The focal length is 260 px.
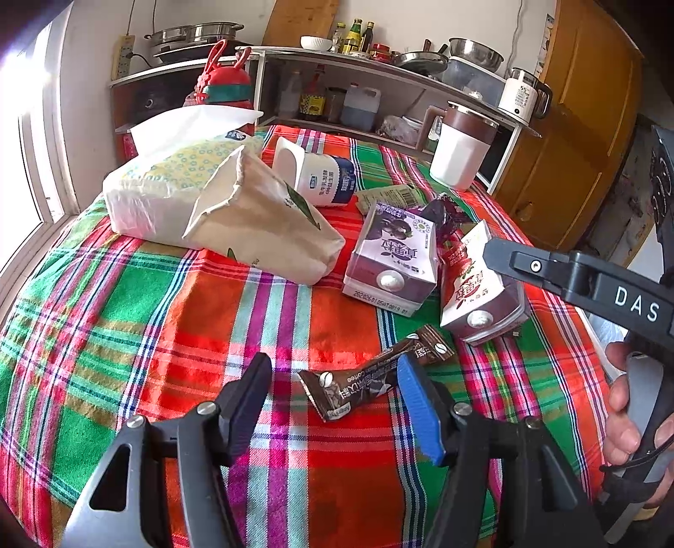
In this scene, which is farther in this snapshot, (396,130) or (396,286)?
(396,130)

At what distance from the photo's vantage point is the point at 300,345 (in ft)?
0.439

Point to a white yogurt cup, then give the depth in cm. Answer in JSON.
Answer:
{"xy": [319, 177], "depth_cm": 18.8}

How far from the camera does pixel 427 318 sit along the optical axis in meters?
0.164

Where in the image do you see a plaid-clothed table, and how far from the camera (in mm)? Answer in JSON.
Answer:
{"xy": [126, 320], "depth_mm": 115}

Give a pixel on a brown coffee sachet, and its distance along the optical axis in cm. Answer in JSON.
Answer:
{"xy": [371, 374], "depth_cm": 11.8}

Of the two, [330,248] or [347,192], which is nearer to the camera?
[330,248]

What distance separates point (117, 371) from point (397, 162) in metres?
0.426

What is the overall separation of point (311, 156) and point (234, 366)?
0.530 feet

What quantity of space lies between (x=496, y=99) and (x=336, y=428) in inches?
50.36

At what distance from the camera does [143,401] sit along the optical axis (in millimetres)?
90

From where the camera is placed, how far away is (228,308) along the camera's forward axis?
13.9 centimetres

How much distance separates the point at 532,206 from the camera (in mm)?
1008

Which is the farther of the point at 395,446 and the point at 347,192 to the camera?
the point at 347,192

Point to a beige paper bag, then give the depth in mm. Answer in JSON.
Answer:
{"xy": [261, 219], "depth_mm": 138}

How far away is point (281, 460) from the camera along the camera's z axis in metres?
0.091

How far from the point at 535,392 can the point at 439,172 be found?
0.338 metres

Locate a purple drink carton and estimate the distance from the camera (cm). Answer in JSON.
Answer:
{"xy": [391, 257], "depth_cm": 14.0}

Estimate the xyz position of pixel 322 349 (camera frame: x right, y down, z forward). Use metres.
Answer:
(-0.006, 0.031, 0.135)

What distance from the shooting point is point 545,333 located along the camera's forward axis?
0.177 meters

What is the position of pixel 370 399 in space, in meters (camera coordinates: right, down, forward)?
(0.017, 0.052, 0.115)

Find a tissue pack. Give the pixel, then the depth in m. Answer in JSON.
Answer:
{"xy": [168, 181], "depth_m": 0.129}

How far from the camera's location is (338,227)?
0.209m
